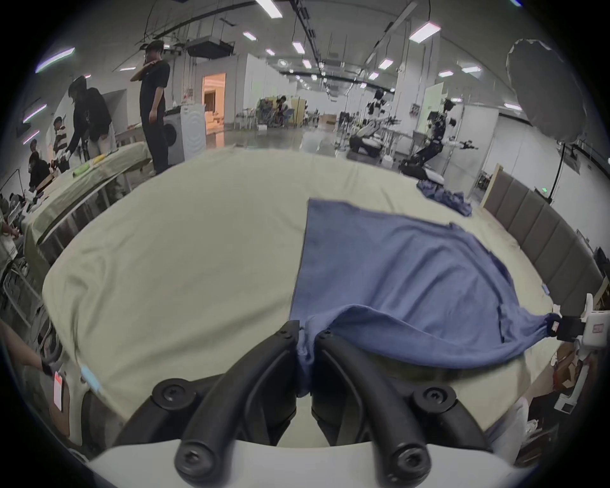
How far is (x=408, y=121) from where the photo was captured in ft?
13.890

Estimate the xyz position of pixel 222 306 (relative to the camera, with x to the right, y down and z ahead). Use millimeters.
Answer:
(-108, 80, 213)

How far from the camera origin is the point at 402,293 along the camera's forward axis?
0.267 metres

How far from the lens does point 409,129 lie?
4.344 meters

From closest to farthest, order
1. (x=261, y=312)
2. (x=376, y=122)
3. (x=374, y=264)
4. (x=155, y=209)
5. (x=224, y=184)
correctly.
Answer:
(x=261, y=312)
(x=374, y=264)
(x=155, y=209)
(x=224, y=184)
(x=376, y=122)

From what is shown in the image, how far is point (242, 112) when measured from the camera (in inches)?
200.33

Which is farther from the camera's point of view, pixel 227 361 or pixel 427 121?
pixel 427 121

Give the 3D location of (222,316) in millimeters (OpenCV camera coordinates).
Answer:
(-104, 90, 201)

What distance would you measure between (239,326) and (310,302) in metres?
0.099

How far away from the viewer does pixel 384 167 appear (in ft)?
9.889

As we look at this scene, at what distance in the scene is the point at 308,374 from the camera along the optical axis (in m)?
0.085

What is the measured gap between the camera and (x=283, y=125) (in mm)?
5866

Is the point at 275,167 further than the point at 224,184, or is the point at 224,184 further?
the point at 275,167

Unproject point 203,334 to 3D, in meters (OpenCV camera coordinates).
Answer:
(-0.121, 0.108, 0.177)

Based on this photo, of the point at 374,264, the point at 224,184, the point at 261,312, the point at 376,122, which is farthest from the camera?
the point at 376,122

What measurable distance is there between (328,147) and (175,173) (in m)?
3.778

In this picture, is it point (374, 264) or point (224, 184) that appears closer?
point (374, 264)

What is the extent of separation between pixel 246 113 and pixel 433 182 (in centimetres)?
623.8

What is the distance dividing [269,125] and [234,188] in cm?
675.4

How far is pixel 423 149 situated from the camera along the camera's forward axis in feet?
6.853

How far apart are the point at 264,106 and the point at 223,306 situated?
7125 mm

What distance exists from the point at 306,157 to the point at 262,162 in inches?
9.81

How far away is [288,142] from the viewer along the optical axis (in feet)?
12.296
